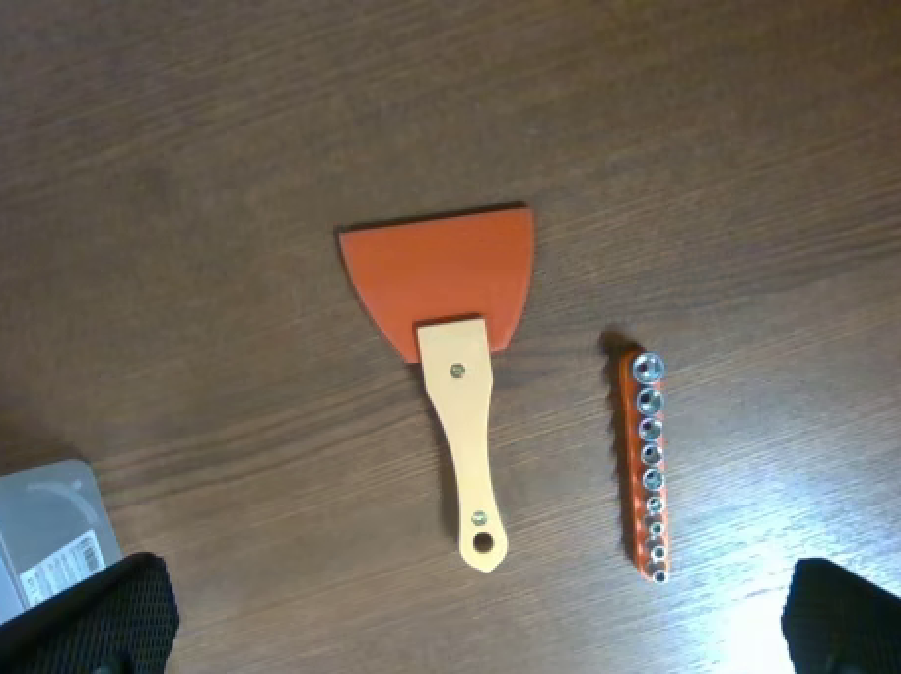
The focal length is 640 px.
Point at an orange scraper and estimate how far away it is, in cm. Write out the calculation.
Pixel: (436, 269)
Endpoints: (434, 218), (482, 570)
Apparent size = sqrt((482 - 434)^2 + (570 - 218)^2) = 355 px
Actual size: about 18.1 cm
Distance = focal length * actual size / apparent size = 640 * 18.1 / 355 = 32.6 cm
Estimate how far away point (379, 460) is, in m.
0.338
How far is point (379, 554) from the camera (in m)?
0.341
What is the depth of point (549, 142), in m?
0.330
